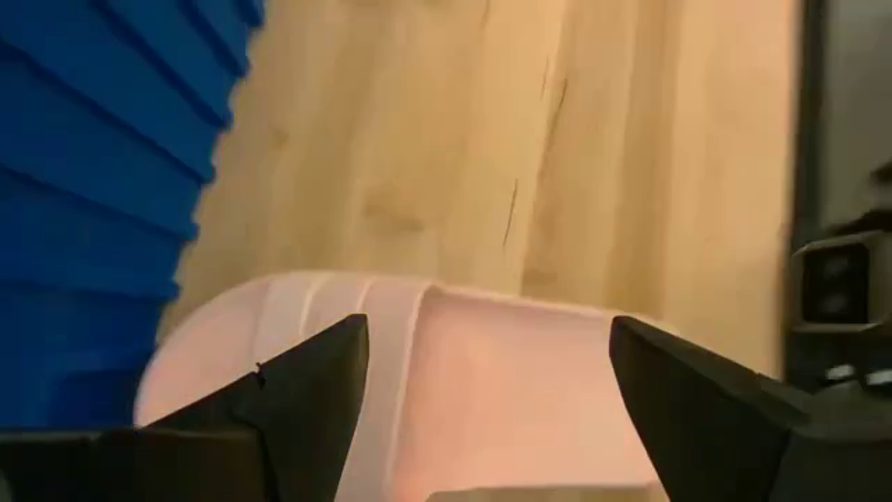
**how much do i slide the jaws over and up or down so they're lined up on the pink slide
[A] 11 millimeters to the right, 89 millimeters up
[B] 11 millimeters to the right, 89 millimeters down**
[B]

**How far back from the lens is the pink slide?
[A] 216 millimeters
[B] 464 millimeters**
[A]

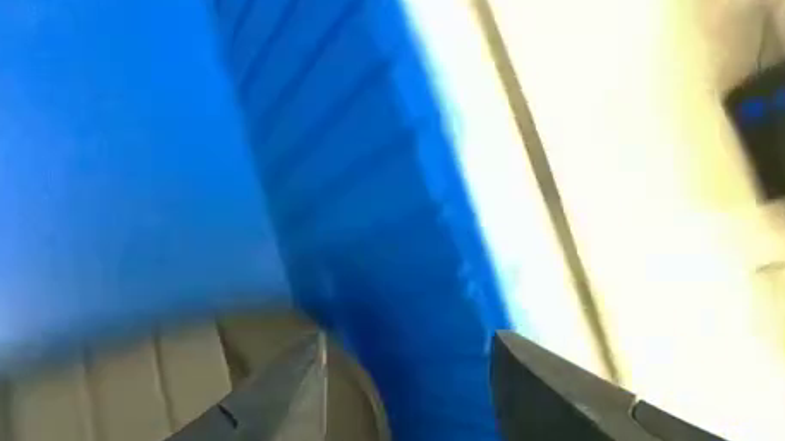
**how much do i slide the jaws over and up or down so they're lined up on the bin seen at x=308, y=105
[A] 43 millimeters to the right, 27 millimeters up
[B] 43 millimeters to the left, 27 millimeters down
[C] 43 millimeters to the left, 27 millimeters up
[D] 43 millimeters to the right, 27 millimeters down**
[C]

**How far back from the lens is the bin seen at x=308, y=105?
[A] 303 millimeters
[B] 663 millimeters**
[A]

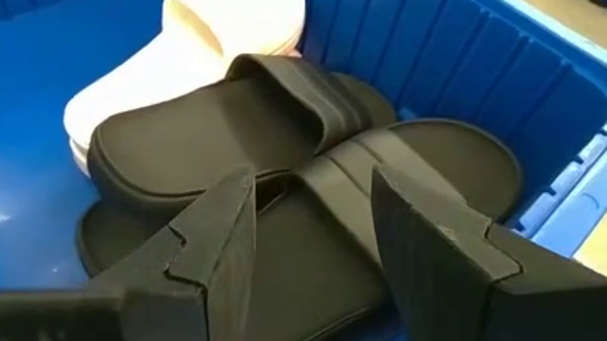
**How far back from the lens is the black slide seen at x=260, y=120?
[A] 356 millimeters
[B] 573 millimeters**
[A]

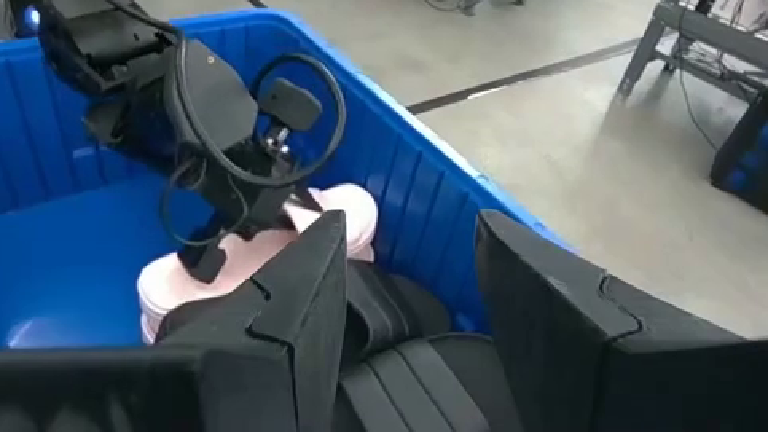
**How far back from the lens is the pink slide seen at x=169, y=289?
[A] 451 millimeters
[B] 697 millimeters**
[A]

